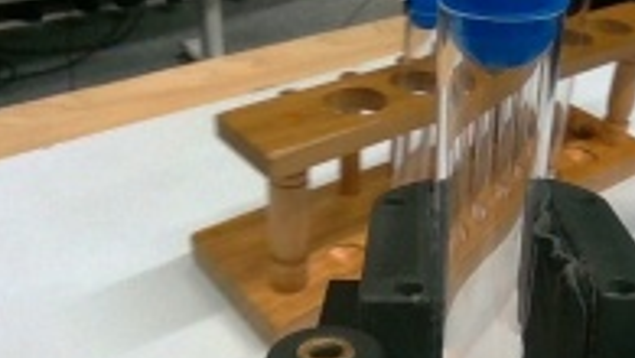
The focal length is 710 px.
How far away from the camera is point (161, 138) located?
0.402 m

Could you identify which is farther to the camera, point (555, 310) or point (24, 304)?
point (24, 304)

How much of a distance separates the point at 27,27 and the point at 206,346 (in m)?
2.075

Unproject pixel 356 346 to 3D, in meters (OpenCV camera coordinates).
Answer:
(0.004, 0.017, 0.072)

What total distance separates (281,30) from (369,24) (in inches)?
63.90

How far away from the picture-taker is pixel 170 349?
0.270 m

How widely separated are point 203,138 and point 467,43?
0.347 meters

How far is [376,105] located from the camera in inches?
10.27

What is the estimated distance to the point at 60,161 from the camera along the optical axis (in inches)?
15.01

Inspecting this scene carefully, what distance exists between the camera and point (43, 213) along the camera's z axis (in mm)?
343

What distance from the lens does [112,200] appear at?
0.352 meters

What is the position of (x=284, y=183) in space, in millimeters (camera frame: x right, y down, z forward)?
(-10, 2, 245)

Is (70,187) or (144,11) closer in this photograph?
(70,187)

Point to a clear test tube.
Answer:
(490, 232)

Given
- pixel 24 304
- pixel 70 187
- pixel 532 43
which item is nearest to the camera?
pixel 532 43

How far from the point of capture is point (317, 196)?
327 millimetres

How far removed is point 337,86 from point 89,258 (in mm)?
135

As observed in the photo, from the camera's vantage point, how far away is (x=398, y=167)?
0.287 meters
